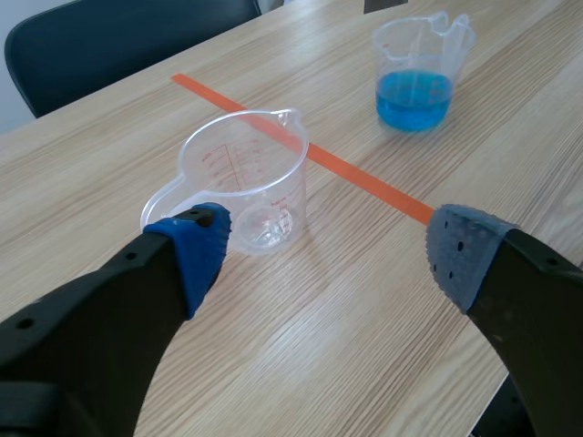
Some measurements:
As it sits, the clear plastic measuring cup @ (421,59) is 86 mm tall.
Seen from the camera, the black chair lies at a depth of 554 mm.
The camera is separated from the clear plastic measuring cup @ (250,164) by 314 mm.
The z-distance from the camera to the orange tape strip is 316 mm.
